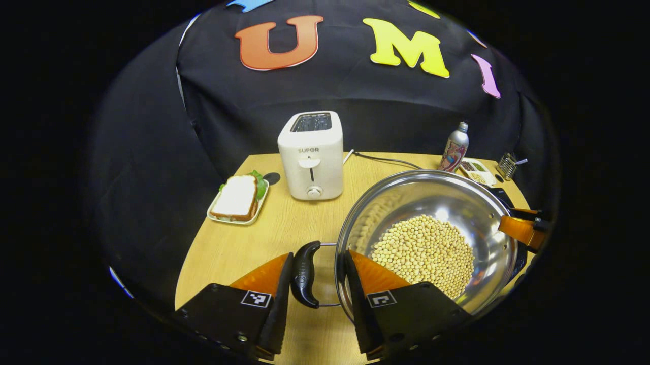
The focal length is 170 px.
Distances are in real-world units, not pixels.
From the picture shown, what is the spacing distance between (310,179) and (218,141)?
504mm

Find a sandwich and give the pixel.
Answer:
(237, 198)

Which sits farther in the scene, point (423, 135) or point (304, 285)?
point (423, 135)

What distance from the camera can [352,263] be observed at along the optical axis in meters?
0.11

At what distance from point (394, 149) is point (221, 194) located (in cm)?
63.1

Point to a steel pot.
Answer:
[432,203]

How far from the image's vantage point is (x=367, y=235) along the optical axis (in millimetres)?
194

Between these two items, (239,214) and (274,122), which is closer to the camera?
(239,214)

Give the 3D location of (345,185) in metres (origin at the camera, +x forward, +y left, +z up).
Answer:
(0.393, -0.051, -0.001)

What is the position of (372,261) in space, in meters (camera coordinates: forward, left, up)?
(0.116, -0.040, -0.072)

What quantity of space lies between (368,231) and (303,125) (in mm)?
264

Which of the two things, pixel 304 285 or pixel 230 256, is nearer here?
pixel 304 285

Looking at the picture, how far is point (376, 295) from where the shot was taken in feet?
0.22

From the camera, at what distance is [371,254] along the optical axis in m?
0.19

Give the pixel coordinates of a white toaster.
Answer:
(312, 155)

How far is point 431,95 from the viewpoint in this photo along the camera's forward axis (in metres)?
0.44

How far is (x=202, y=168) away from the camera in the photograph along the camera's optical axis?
0.54 meters

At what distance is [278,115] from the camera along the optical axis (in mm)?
504

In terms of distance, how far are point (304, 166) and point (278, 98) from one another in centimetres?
37.8

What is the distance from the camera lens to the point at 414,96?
0.45 meters
